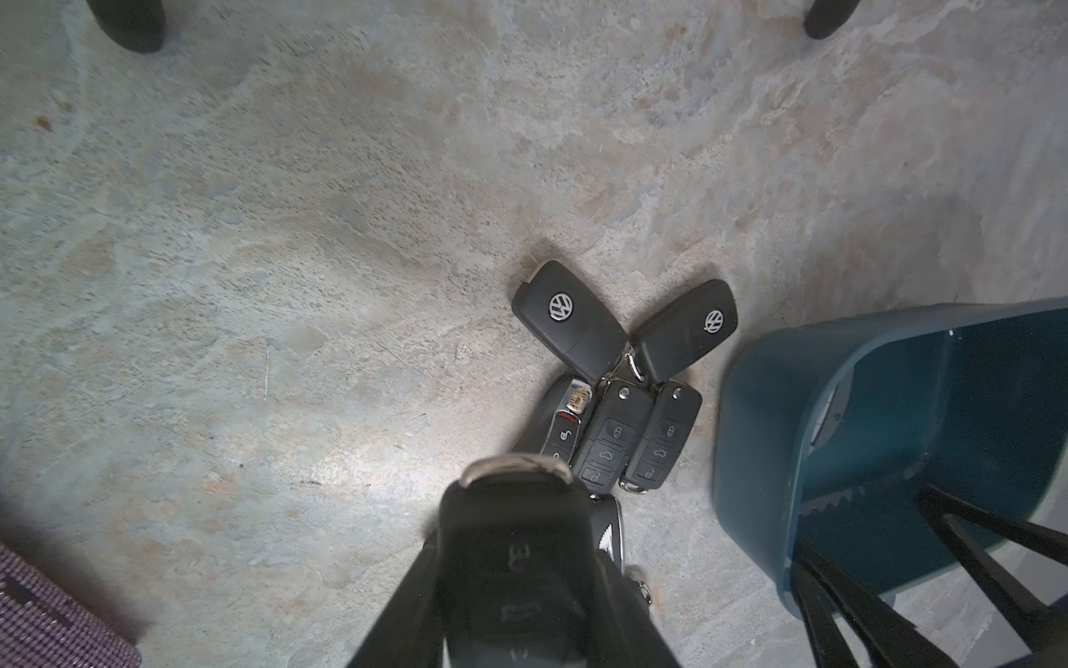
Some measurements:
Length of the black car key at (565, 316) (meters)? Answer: Approximately 0.061 meters
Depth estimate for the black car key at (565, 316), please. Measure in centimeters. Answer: Approximately 17.9 centimeters
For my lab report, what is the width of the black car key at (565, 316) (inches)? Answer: Approximately 1.3 inches
